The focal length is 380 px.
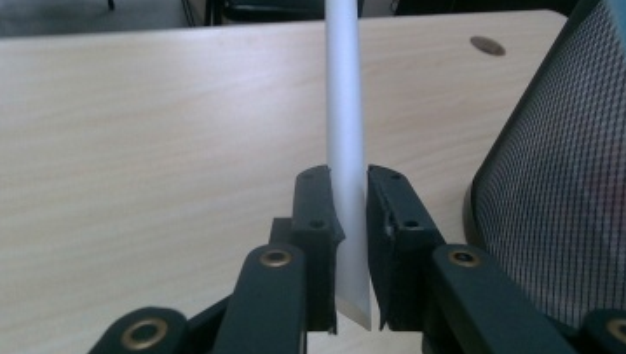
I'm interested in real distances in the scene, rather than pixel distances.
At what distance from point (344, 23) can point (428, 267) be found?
8.5cm

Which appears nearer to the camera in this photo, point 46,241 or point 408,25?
point 46,241

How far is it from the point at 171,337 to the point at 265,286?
16mm

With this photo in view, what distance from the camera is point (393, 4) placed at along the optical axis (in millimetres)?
2136

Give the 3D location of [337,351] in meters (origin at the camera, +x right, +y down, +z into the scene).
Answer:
(0.013, 0.093, 0.202)

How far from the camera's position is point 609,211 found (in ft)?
0.58

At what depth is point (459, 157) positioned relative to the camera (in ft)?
1.08

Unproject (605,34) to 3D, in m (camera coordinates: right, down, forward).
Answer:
(0.134, -0.066, 0.172)

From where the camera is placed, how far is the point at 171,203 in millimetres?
244

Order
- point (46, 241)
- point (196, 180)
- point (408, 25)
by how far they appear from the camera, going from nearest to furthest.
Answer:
1. point (46, 241)
2. point (196, 180)
3. point (408, 25)

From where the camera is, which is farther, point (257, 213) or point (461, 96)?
point (461, 96)

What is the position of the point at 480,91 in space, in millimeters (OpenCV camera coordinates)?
(182, -93, 410)

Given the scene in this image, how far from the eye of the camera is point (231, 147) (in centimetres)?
28.7

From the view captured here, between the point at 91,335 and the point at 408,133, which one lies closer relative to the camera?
the point at 91,335

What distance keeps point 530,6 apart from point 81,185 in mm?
1652

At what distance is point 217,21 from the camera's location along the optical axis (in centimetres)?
104.9

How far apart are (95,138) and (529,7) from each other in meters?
1.63

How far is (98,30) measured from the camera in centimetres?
146.7

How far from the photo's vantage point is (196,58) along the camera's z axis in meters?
0.36

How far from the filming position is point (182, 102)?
1.022 feet

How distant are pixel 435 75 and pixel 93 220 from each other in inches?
13.96

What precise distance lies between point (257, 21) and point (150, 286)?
962 mm

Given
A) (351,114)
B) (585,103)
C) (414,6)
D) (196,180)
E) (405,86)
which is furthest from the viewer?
(414,6)
